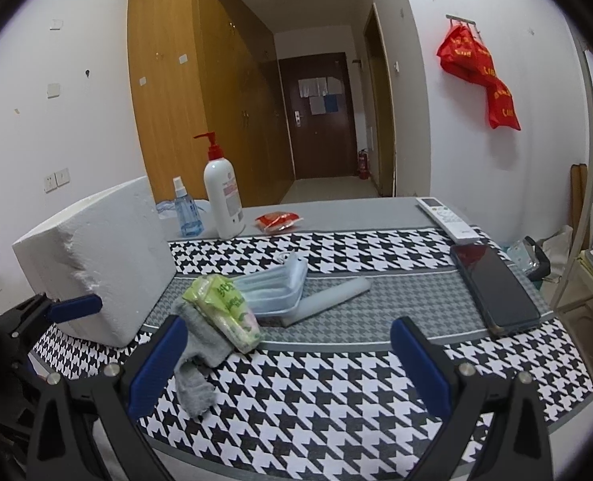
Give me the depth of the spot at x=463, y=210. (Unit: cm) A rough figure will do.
About 118 centimeters.
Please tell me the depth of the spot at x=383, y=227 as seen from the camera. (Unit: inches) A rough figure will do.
That's 16 inches.
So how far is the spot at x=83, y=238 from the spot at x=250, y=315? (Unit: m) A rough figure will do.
Straight line: 0.19 meters.
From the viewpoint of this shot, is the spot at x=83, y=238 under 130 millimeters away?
no
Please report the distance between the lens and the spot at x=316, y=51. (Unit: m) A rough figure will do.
It's 2.92 meters away.
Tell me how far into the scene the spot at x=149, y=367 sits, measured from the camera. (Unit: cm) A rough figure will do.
Roughly 7 centimeters.
